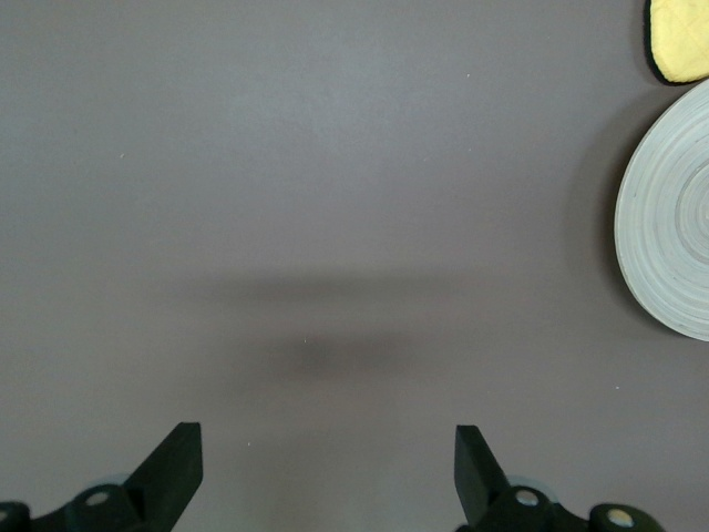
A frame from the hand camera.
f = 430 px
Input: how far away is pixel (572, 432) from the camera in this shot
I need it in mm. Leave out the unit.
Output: 540
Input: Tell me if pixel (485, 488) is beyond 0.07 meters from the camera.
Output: Yep.
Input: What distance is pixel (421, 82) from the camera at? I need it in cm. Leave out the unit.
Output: 44.5
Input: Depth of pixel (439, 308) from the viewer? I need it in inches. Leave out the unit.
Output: 19.6
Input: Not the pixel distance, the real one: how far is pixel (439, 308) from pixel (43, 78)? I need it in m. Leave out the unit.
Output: 0.480
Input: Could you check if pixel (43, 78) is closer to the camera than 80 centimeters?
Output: Yep.
